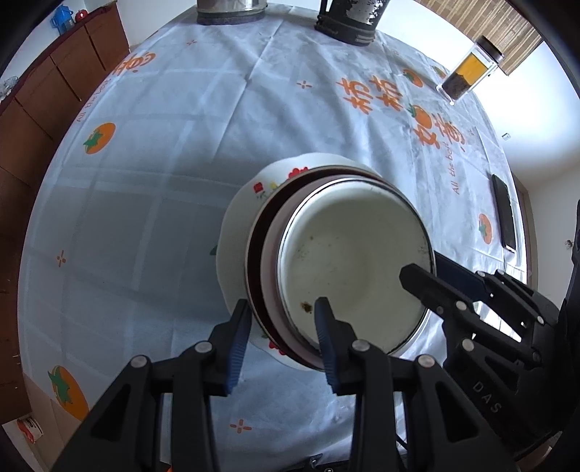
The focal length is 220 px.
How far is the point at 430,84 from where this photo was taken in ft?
1.055

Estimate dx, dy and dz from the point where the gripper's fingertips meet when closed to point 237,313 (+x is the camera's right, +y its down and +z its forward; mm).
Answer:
(-22, -3, -27)

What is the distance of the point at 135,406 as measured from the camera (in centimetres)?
4.3

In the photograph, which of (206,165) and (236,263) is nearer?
(236,263)

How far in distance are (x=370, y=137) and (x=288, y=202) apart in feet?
0.681

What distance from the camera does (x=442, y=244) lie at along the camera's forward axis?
9.23 inches

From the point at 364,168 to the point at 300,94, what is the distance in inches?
6.03

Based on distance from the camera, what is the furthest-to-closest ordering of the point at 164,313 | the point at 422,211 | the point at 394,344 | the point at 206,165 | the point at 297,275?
the point at 422,211 > the point at 206,165 > the point at 164,313 > the point at 297,275 > the point at 394,344

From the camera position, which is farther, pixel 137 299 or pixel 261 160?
pixel 261 160

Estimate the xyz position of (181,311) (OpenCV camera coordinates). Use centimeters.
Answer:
(-9.2, 5.7, 17.9)

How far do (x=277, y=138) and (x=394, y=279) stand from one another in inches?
7.32

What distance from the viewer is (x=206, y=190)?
7.96 inches

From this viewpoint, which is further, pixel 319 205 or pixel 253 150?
pixel 253 150

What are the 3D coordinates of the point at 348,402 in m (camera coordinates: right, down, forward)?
(0.068, 0.161, 0.184)

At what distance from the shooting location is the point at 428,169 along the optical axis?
254 millimetres

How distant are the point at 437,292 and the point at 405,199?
0.209 feet

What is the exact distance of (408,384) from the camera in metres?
0.062

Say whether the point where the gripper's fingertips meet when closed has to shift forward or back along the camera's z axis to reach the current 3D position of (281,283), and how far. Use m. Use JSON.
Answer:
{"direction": "back", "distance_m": 0.027}

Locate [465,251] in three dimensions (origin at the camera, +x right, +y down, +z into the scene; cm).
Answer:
(26.3, 0.4, 24.1)

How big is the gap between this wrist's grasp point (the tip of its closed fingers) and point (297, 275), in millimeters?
31

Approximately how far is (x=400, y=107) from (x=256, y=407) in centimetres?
45.0

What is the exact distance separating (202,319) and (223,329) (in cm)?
10.3

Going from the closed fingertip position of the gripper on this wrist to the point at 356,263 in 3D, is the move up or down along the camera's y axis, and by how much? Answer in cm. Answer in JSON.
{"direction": "up", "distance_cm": 2.3}

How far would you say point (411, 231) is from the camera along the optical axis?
0.135 metres

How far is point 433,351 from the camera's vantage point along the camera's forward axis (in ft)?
0.680

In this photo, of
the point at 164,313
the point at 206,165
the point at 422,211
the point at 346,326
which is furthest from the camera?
the point at 422,211

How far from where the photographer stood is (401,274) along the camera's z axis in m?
0.130
